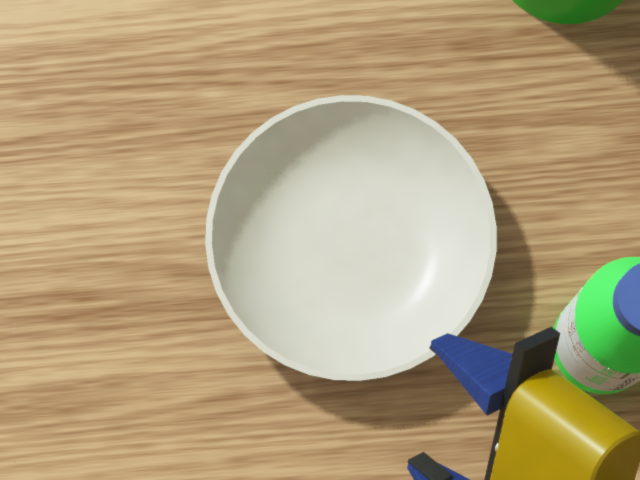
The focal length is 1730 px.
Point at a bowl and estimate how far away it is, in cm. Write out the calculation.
Pixel: (350, 237)
Edges: (206, 231), (495, 244)
Apparent size = sqrt((495 - 206)^2 + (244 - 231)^2) = 289 px
Actual size: about 13.6 cm
Distance from the camera = focal length * actual size / apparent size = 1730 * 13.6 / 289 = 81.4 cm
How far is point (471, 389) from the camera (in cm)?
69.8
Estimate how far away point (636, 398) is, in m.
0.832
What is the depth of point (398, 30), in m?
0.869
